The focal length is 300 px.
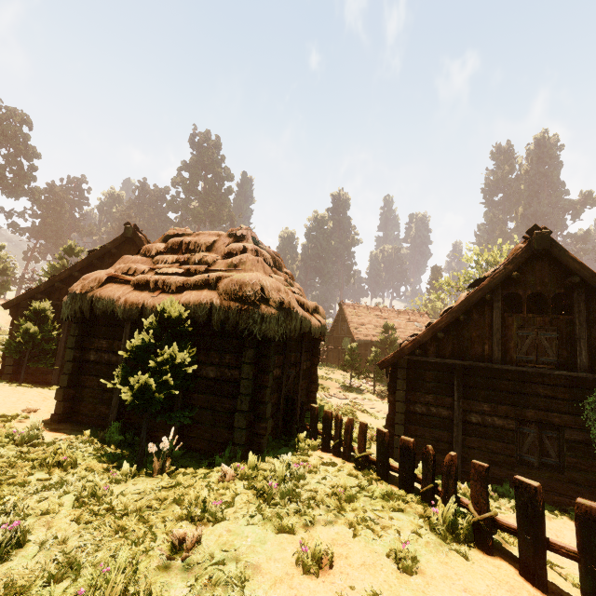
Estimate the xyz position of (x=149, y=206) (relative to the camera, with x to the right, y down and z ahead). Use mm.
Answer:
(-38940, -24048, 78125)

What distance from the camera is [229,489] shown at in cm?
486

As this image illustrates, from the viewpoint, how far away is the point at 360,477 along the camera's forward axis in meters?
5.91

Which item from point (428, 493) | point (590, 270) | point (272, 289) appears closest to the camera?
point (428, 493)

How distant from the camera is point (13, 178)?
1891 inches

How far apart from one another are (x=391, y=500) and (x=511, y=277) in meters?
7.88

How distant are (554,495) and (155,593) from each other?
1038cm

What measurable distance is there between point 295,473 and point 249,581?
2.50m

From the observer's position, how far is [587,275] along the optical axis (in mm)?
8539

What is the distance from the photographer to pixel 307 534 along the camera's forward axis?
3.92 meters

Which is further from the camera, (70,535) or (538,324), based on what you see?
(538,324)

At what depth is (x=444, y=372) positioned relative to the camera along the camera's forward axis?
9906 millimetres

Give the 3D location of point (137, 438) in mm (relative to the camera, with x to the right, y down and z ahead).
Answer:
(-4258, 3715, 7898)

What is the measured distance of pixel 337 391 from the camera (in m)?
21.9

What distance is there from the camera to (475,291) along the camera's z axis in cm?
970

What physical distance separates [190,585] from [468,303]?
984 centimetres

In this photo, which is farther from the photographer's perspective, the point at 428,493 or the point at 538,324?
the point at 538,324

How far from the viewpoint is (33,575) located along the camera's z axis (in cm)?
296

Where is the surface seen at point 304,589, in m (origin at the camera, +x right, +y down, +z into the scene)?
(0.07, 3.02, 3.09)

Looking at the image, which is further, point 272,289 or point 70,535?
point 272,289

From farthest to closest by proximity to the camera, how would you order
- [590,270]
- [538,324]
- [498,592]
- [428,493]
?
1. [538,324]
2. [590,270]
3. [428,493]
4. [498,592]

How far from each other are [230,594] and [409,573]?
2008 millimetres

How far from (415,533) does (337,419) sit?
311cm
